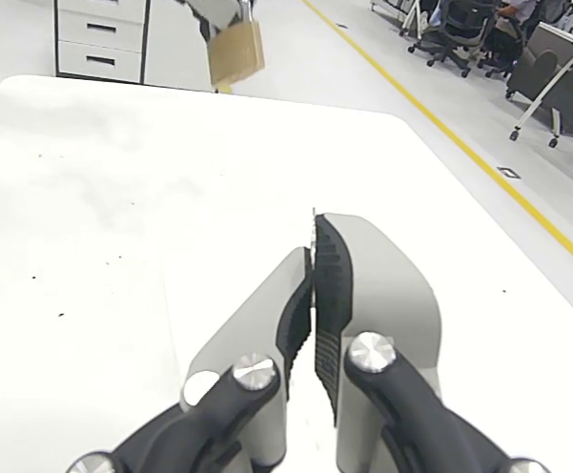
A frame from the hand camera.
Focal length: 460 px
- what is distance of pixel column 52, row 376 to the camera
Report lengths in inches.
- 11.3 inches.
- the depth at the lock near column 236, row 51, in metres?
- 0.305 metres.
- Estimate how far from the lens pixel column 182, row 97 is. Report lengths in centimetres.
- 65.7 centimetres.
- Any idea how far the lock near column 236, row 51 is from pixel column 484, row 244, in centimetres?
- 37.1 centimetres.
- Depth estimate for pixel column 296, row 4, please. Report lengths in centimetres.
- 474.9 centimetres.
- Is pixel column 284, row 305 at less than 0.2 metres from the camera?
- Yep.
